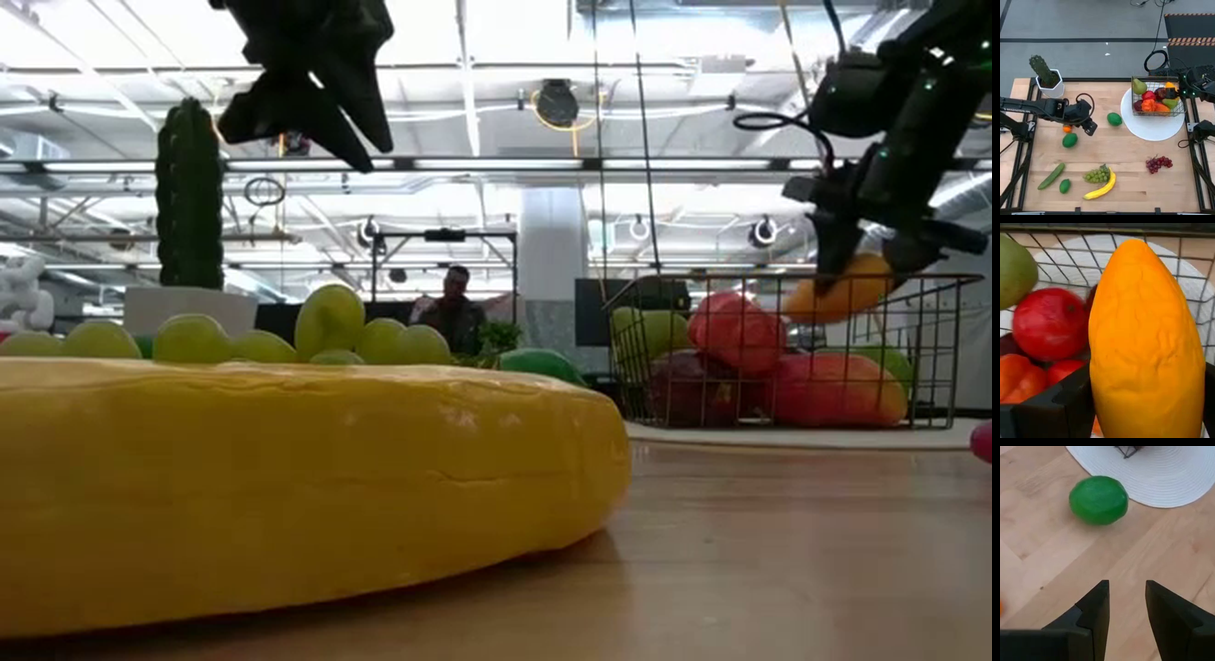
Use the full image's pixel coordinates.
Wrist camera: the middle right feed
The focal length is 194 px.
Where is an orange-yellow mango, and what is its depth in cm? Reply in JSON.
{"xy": [1142, 342], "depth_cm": 7.0}
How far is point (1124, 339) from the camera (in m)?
0.072
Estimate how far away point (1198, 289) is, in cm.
22.0
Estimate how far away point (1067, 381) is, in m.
0.074
